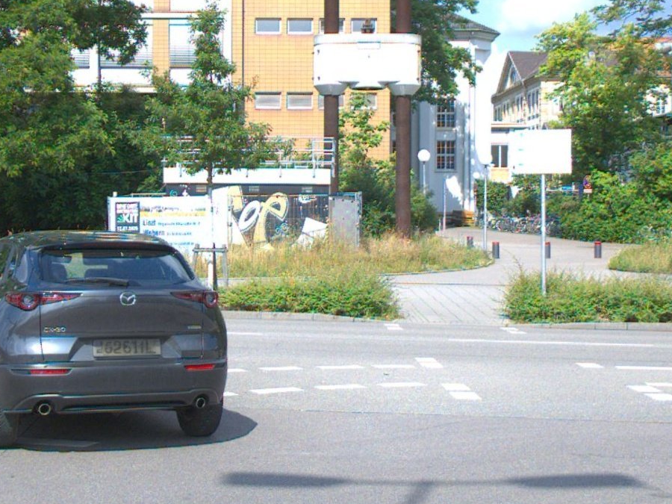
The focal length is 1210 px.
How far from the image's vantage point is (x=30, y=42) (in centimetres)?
3471

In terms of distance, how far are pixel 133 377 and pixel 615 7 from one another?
152ft

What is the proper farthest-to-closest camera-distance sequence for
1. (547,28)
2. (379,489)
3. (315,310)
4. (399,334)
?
(547,28), (315,310), (399,334), (379,489)

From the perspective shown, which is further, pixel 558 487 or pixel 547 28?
pixel 547 28

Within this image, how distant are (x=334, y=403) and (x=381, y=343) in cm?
670

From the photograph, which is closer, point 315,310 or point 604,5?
point 315,310

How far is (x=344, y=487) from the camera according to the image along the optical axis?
7324mm

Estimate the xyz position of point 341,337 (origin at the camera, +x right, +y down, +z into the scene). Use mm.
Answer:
(77, 1263, 18681)

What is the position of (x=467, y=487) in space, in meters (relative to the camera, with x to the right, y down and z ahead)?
(0.81, 1.38, 7.55)

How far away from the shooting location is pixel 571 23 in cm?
6093

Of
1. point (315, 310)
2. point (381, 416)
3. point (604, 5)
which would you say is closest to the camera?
point (381, 416)

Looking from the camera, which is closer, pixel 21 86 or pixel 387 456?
pixel 387 456

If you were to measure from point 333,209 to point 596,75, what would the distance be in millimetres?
26874

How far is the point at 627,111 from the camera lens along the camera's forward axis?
57881mm

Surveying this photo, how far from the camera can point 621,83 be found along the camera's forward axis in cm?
5774

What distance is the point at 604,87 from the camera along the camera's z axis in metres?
57.3

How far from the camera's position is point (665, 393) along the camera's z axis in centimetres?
1215

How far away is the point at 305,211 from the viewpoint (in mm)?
33992

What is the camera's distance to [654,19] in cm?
5470

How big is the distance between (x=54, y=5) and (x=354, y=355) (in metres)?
22.7

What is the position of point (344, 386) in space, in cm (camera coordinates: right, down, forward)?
(8, 131, 1244)

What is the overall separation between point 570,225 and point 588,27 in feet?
31.5

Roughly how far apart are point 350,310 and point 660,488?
15359 mm
